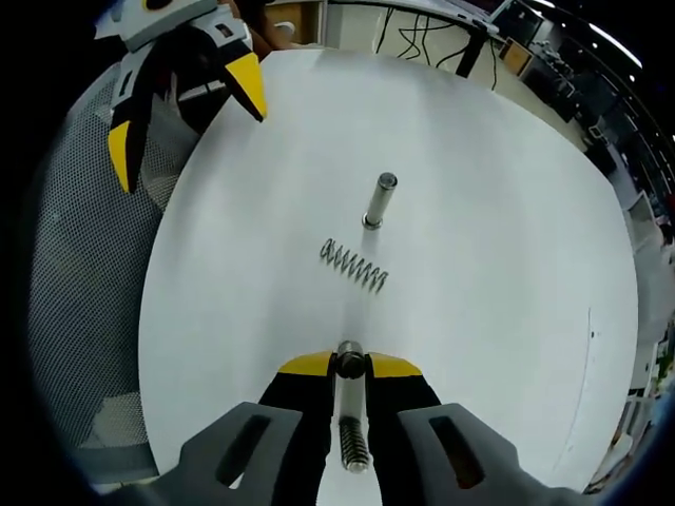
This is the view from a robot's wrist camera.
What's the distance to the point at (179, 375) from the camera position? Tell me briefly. The point at (179, 375) is at a depth of 13.1 cm.
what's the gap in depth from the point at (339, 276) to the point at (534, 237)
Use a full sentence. With the point at (339, 276) set to zero depth, the point at (534, 237) sits at 2.7 cm.
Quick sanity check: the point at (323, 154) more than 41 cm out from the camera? nope
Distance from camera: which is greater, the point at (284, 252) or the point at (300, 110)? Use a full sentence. Of the point at (284, 252) and the point at (300, 110), the one farther from the camera is the point at (300, 110).
